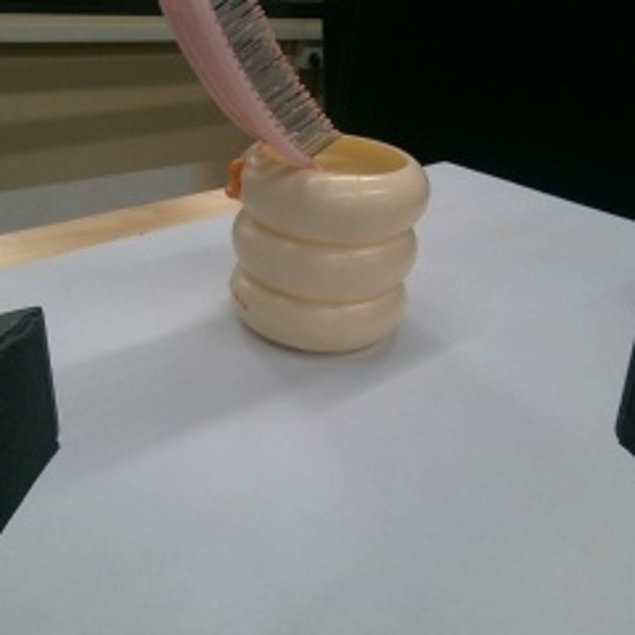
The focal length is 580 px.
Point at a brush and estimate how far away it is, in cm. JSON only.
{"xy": [223, 27], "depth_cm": 23.0}
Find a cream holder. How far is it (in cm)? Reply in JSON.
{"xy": [324, 234], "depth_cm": 27.5}
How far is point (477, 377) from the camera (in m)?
0.310
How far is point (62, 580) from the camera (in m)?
0.193
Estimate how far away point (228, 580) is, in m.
0.197
